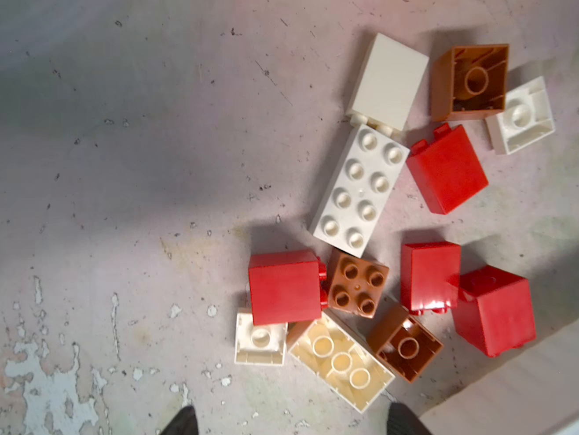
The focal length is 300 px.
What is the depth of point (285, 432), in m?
0.21
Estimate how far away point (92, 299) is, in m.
0.18
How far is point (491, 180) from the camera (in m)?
0.19
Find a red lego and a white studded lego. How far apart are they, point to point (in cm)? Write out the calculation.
Red lego: pixel (445, 165), depth ≈ 17.4 cm
White studded lego: pixel (374, 157), depth ≈ 16.7 cm
Gap in the image plane ≈ 4.4 cm
Depth gap = 17.4 - 16.7 = 0.7 cm
Distance = √(gap in the image plane² + depth gap²) = √(4.4² + 0.7²) = 4.5 cm
